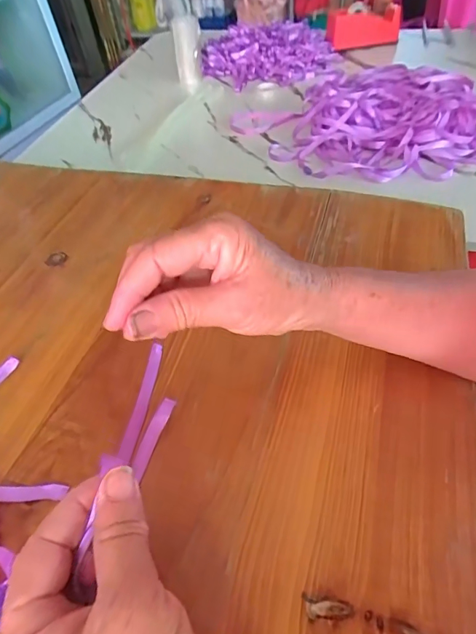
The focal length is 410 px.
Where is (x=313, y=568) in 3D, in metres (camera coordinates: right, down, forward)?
(0.042, 0.141, 0.230)

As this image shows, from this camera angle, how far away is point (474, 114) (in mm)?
624

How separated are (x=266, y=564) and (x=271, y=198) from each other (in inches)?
14.18

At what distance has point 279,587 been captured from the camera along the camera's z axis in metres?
0.223

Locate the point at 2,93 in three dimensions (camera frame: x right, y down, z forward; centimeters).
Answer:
(-99.7, -94.8, 173.7)

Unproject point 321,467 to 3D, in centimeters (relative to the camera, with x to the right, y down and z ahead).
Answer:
(5.4, 9.8, 26.8)

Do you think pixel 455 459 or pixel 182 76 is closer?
pixel 455 459

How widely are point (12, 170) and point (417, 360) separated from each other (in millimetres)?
562

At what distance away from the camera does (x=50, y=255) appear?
431 mm

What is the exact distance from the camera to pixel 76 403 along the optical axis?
30.8cm

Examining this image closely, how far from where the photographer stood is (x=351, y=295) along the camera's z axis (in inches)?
9.91

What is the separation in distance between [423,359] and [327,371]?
0.068 meters

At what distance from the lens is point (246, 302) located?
0.219 meters

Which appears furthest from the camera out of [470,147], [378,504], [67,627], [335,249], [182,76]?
[182,76]

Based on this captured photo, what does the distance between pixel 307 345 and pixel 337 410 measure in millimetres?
51

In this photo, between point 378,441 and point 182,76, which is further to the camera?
point 182,76

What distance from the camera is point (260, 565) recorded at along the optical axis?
231 mm

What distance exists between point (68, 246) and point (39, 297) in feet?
0.248

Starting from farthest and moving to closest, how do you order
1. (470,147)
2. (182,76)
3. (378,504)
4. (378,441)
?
(182,76), (470,147), (378,441), (378,504)

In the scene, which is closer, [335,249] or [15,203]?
[335,249]

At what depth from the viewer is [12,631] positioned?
5.73 inches

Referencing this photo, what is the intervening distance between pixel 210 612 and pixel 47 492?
0.126m

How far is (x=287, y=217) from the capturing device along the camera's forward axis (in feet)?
1.433
